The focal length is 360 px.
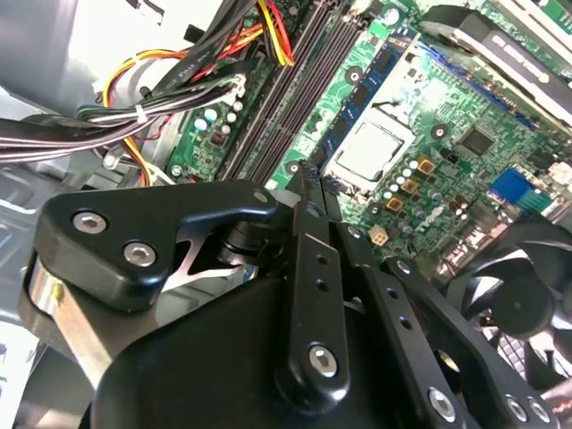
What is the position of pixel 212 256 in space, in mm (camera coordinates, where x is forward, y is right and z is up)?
(109, -22, -13)

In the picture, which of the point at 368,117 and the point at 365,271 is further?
the point at 368,117

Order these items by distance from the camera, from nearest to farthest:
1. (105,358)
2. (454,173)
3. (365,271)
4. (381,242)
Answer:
(105,358) < (365,271) < (454,173) < (381,242)

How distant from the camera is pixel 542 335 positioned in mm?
195

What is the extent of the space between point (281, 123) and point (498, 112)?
0.490 ft

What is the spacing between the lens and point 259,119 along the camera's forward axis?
0.232 m

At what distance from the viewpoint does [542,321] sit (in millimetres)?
194

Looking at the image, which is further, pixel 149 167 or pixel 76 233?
pixel 149 167

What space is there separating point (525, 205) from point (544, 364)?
0.110 meters

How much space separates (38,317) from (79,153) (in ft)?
0.526

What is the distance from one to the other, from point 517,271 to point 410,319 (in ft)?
0.603

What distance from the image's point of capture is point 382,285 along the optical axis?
9.3 centimetres

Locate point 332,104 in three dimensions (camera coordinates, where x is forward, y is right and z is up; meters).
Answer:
(0.235, 0.032, 0.072)

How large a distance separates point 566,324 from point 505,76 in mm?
135

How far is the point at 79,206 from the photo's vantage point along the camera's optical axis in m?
0.075

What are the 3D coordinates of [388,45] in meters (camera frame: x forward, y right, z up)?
(0.216, 0.064, 0.103)

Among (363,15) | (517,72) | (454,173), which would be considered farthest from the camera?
(454,173)

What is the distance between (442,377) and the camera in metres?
0.071

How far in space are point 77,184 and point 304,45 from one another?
0.162m

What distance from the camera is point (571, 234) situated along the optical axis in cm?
20.0

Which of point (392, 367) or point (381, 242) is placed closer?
point (392, 367)

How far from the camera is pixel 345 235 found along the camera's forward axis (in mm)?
120

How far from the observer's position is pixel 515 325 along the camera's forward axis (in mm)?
206
